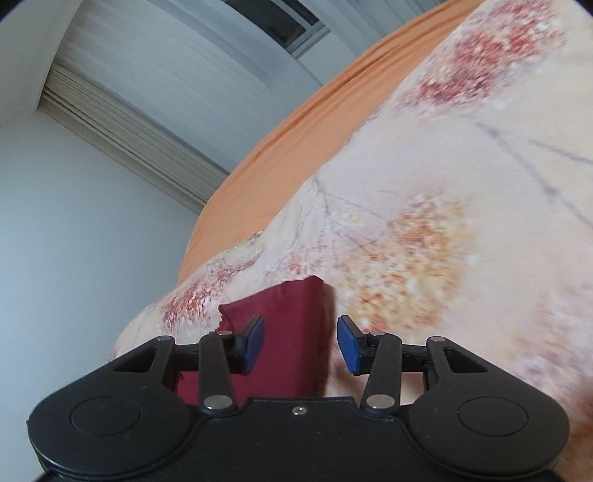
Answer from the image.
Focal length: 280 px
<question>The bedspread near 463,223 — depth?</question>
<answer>~0.191 m</answer>
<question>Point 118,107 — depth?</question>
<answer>~1.660 m</answer>
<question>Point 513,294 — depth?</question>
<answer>~0.140 m</answer>
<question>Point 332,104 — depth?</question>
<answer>~0.716 m</answer>
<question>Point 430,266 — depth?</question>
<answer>~0.203 m</answer>
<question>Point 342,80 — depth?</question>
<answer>~0.767 m</answer>
